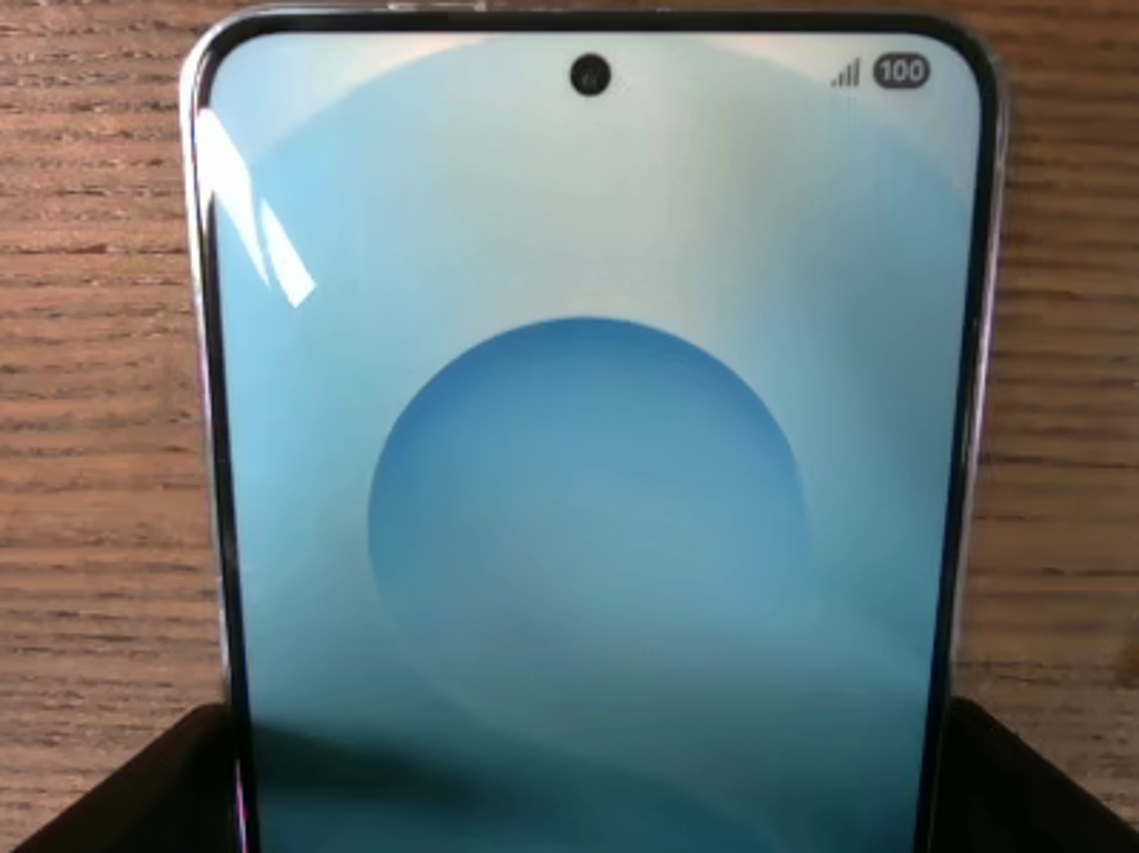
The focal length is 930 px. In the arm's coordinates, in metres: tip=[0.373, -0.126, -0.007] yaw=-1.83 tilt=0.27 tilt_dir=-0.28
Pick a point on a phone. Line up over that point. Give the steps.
Phone: at (595, 238)
Going straight down, the gripper lands at: (577, 757)
Offset right in the image ~ 0.000 m
Offset up in the image ~ 0.053 m
Image right, in the arm's axes = (cos(yaw), sin(yaw)) = (cos(-1.83), sin(-1.83)) = (-0.256, -0.967)
Image up, in the arm's axes = (-sin(yaw), cos(yaw)) = (0.967, -0.256)
Move = offset right * image right + offset up * image up = 0.000 * (-0.256, -0.967) + 0.053 * (0.967, -0.256) = (0.051, -0.014) m
Goal = tip + move = (0.373, -0.126) + (0.051, -0.014) = (0.424, -0.140) m
Length of the move = sqrt(0.051**2 + (-0.014)**2) = 0.053 m
Lined up before moving (within 0.02 m)? 0.053 >= 0.02, so no
